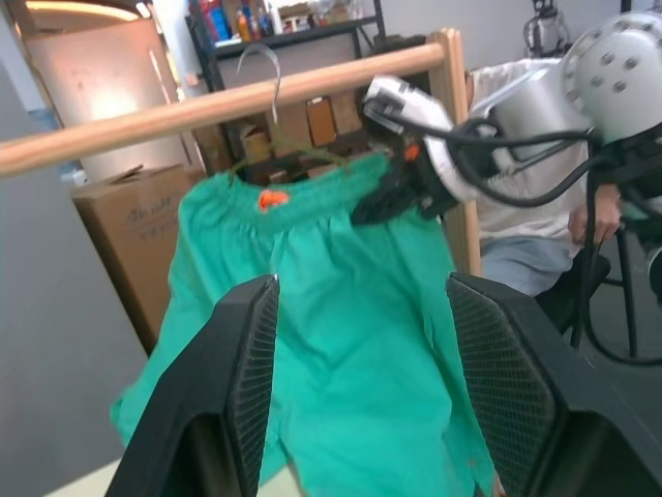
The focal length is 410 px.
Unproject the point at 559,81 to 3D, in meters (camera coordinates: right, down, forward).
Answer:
(0.147, -0.109, 0.260)

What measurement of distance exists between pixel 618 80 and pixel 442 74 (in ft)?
0.720

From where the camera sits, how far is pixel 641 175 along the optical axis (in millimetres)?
245

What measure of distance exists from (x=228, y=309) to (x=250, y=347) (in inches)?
0.41

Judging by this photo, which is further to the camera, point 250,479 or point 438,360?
point 438,360

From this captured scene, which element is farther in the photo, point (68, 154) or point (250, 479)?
point (68, 154)

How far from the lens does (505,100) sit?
0.281m

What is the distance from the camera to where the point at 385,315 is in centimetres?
35.9

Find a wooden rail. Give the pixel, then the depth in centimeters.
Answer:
(156, 118), 35.5 centimeters

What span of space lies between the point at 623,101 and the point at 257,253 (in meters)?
0.270

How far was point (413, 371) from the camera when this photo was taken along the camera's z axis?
1.124 feet

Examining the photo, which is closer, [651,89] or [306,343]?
[651,89]

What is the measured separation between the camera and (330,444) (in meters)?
0.329

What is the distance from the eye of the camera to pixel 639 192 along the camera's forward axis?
254mm

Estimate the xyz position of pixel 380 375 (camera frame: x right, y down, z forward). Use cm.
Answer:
(4.2, 10.7, 34.9)

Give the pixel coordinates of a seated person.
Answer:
[524, 230]

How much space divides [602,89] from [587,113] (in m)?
0.017

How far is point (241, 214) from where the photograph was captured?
0.333 metres

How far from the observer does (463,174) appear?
0.279 m

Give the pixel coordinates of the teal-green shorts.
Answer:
(331, 312)
